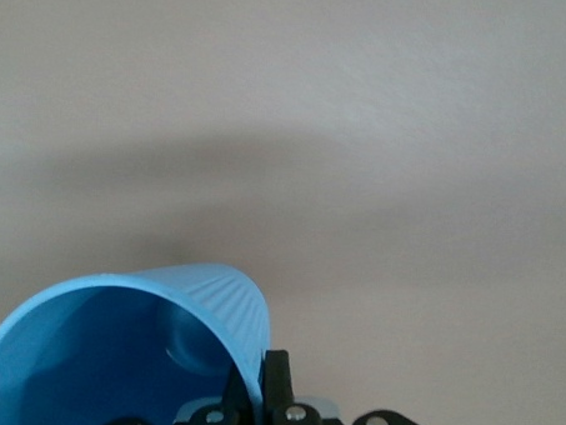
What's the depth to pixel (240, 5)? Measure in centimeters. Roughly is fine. 33 cm
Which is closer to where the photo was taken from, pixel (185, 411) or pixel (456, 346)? pixel (185, 411)
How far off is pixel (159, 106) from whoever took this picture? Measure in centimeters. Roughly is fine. 34 cm
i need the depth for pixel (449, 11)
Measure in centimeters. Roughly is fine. 33 cm
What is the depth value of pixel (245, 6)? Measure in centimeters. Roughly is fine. 33 cm
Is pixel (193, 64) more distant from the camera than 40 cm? nope
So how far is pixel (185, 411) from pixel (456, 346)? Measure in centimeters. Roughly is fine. 25 cm
